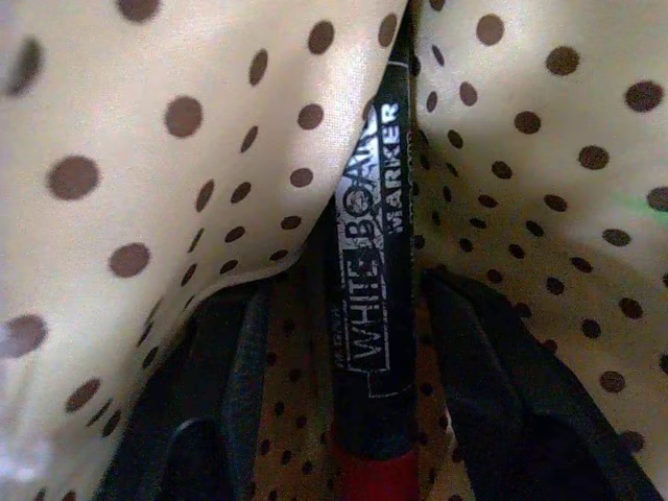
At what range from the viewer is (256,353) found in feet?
0.250

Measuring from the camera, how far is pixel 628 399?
0.080 metres

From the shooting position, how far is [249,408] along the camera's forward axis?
0.232ft

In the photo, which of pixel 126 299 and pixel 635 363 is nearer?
pixel 126 299

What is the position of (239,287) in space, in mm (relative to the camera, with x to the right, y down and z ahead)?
(-18, 8, 85)

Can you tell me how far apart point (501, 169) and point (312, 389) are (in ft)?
0.254

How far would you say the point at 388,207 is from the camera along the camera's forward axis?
87mm

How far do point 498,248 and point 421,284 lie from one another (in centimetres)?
2.1

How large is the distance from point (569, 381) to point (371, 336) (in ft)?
0.126

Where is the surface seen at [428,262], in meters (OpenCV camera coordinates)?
(0.026, 0.003, 0.107)

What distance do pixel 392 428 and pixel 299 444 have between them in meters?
0.034

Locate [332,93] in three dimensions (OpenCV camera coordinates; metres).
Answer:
(0.001, -0.026, 0.068)

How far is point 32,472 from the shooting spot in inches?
2.30

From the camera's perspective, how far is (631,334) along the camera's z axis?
0.259 feet

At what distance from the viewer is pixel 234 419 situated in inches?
2.44

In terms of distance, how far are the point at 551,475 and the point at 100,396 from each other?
0.069m

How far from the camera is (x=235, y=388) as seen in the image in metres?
0.063

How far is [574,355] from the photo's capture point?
0.089 metres

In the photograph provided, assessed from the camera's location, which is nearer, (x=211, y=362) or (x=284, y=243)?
(x=211, y=362)

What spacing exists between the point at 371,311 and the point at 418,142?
39 millimetres
